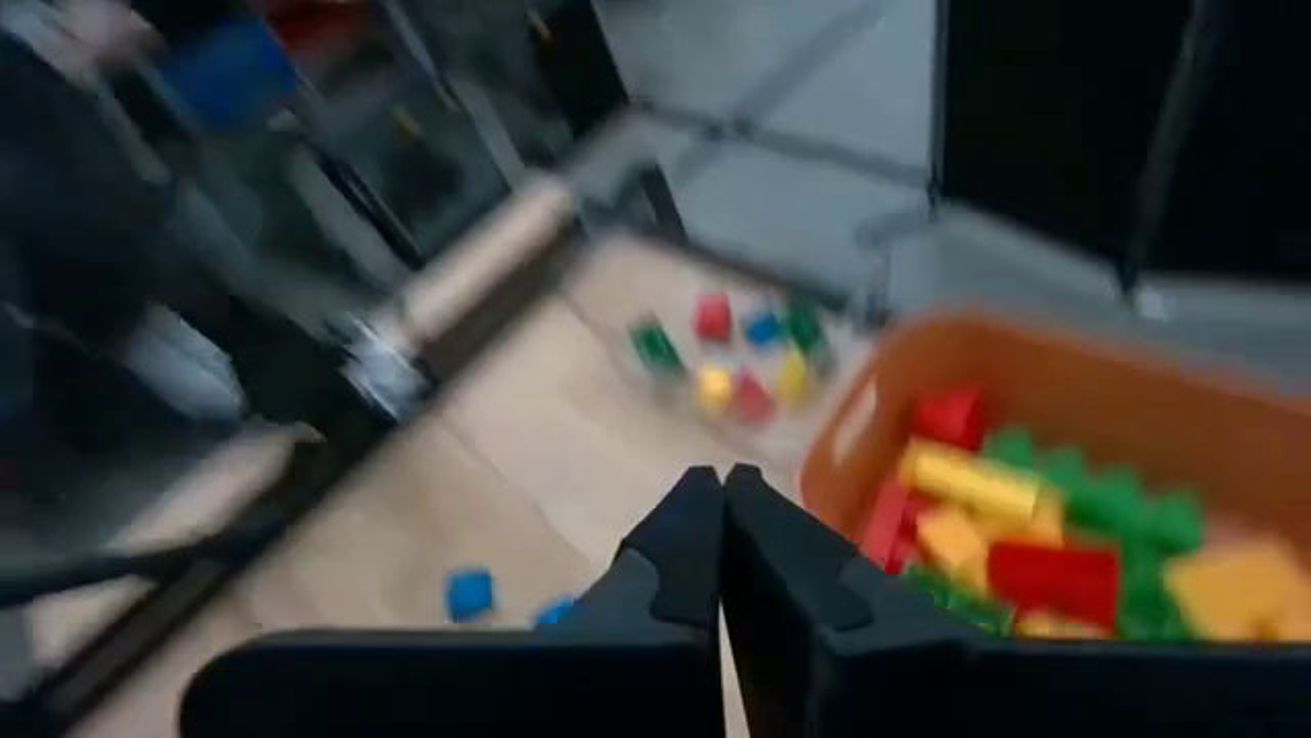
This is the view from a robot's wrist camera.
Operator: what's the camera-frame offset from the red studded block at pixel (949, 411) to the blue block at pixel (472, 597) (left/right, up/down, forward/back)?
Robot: 34.2 cm left, 15.0 cm down and 7.1 cm forward
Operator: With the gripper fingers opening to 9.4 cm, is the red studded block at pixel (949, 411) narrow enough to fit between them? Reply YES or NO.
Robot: YES
